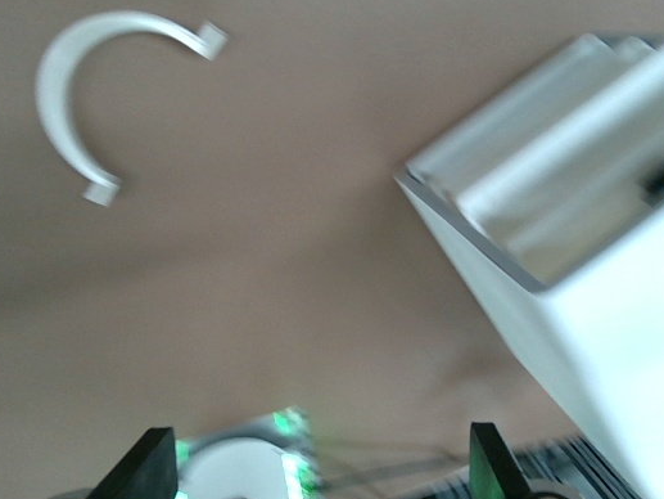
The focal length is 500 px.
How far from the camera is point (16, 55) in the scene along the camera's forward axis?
43.3 centimetres

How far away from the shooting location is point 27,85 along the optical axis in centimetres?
44.4

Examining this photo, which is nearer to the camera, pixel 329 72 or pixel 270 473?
pixel 329 72

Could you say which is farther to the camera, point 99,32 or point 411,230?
point 411,230

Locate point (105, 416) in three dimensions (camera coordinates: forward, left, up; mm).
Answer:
(610, 271, -200)

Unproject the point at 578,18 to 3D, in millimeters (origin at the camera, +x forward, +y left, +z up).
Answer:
(537, -276, 258)

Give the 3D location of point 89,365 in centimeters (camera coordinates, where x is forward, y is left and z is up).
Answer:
(57.6, 27.4, -13.2)

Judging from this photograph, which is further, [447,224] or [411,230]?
[411,230]

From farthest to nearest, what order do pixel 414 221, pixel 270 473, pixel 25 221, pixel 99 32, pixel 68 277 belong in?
pixel 270 473, pixel 414 221, pixel 68 277, pixel 25 221, pixel 99 32

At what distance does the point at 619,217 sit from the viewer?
0.360 m

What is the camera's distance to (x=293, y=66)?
490 mm

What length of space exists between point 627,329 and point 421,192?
0.228 meters

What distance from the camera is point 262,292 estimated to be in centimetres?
59.1

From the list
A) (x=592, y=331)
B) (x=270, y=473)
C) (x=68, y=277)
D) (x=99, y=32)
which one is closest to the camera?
(x=592, y=331)

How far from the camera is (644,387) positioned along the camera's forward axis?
37.5 centimetres

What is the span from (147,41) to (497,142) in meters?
0.340

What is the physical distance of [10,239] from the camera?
1.628 ft

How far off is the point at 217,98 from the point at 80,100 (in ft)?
0.397

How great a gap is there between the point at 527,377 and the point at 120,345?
59.3 cm

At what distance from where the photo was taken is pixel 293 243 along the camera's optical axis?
22.56 inches

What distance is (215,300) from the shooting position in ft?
1.901

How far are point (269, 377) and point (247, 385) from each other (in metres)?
0.029

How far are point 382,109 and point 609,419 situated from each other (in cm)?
36.2
